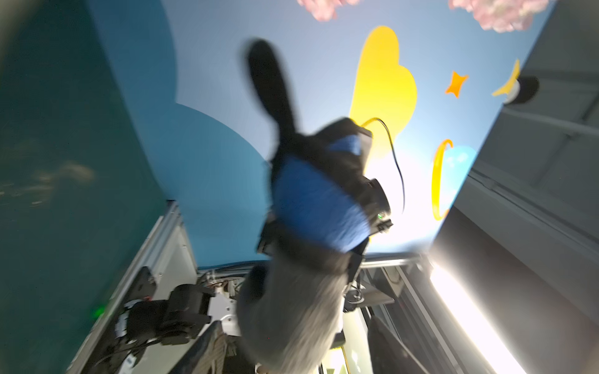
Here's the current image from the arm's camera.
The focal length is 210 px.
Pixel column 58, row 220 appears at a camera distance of 27 cm.
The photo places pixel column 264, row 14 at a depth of 40 cm.
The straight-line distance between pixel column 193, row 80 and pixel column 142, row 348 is 49 cm.
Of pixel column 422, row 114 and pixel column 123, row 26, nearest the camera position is pixel column 123, row 26.
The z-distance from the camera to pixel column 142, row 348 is 37 cm.
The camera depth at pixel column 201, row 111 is 46 cm.
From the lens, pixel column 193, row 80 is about 43 cm away.
